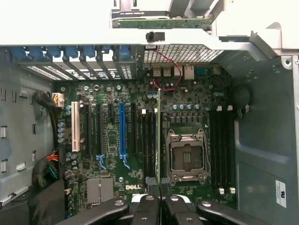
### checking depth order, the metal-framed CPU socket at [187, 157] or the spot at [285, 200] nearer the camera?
The spot at [285, 200].

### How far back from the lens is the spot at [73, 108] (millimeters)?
Approx. 316 mm.

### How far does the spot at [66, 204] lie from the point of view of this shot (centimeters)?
Approx. 32.1 cm.

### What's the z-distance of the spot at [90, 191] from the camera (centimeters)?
Approx. 31.7 cm.

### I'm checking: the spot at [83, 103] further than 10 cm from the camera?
Yes.

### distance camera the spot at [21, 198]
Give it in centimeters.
Approx. 21.7 cm.

